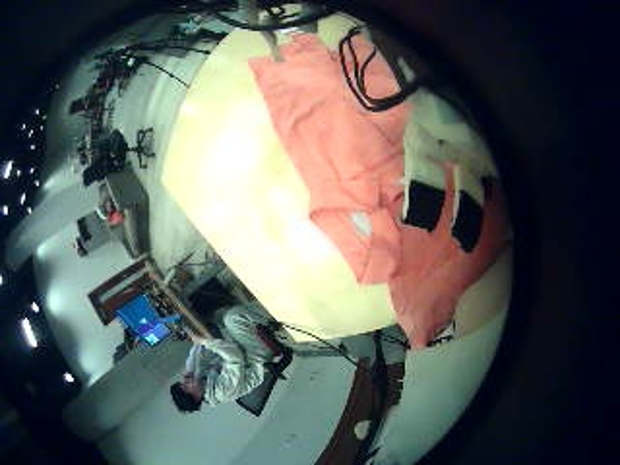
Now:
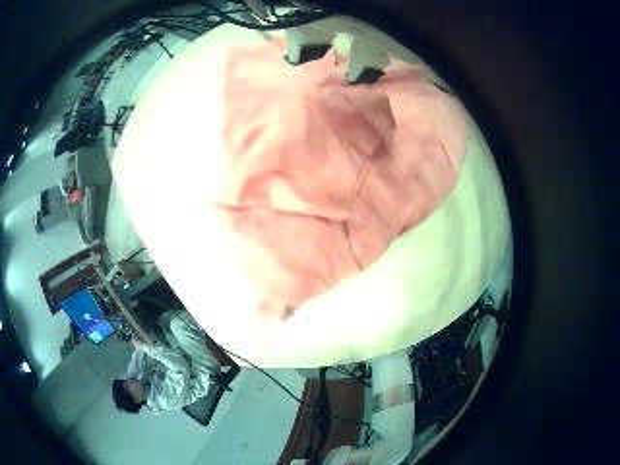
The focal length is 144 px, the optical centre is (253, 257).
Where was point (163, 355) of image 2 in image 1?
[220, 347]
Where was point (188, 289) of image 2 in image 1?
[254, 268]
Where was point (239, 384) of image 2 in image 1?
[291, 371]
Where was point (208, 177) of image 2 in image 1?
[267, 168]
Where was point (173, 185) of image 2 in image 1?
[235, 180]
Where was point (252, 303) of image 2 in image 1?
[315, 267]
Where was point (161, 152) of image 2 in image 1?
[218, 155]
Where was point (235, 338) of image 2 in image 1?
[299, 308]
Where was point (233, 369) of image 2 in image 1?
[286, 357]
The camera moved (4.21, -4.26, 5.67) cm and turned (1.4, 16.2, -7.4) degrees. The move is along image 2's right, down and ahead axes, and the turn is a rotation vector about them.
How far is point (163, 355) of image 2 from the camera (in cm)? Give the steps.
Same point in image 1: (220, 347)
Lens distortion: too large to triangulate
Depth by eye ≈ 74.0 cm
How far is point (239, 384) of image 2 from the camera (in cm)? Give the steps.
Same point in image 1: (291, 371)
Lens distortion: too large to triangulate
Depth by eye ≈ 147.5 cm
